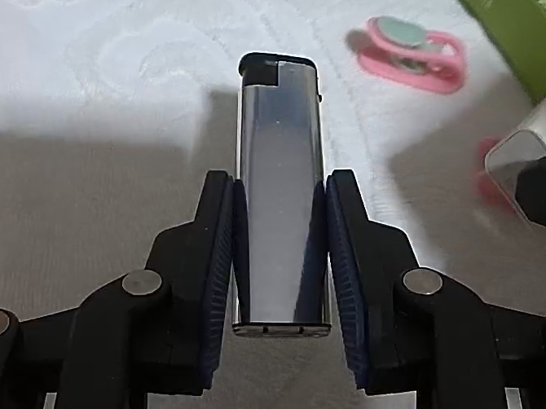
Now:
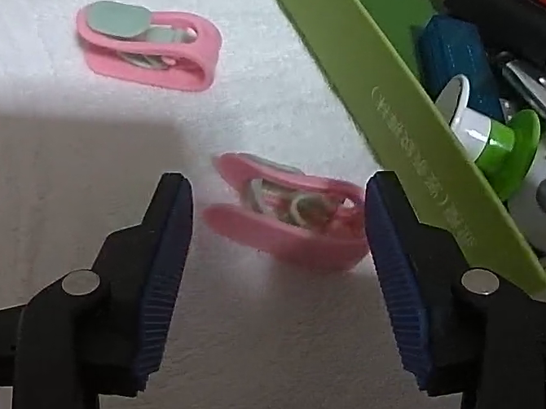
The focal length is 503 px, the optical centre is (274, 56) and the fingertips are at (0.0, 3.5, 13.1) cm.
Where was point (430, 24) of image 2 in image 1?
out of view
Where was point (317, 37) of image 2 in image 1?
[524, 63]
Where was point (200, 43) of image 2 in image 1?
[457, 57]
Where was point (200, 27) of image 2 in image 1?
[458, 45]
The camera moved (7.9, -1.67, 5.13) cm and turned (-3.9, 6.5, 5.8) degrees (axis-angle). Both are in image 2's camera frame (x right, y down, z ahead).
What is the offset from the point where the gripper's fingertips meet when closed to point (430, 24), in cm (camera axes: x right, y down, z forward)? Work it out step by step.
Same point in image 1: out of view, so can't triangulate
Depth by eye ≈ 19.2 cm
Right of the camera ≈ 6.2 cm
Down from the camera ≈ -1.2 cm
From the fingertips = (right, down, depth) - fingertips = (6.2, -1.2, 19.2) - (0.0, 3.5, 13.1) = (6.2, -4.7, 6.1) cm
Between the fingers? no
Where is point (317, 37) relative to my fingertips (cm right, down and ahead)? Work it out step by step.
Same point in image 1: (524, 63)
Lens distortion: too large to triangulate
Depth by eye ≈ 18.3 cm
Right of the camera = (x - centre x) * depth / focal length = (317 - 274) * 18.3 / 503 = 1.6 cm
Down from the camera = (y - centre y) * depth / focal length = (37 - 56) * 18.3 / 503 = -0.7 cm
From the fingertips = (right, down, depth) - fingertips = (1.6, -0.7, 18.3) - (0.0, 3.5, 13.1) = (1.6, -4.2, 5.2) cm
Between the fingers? no
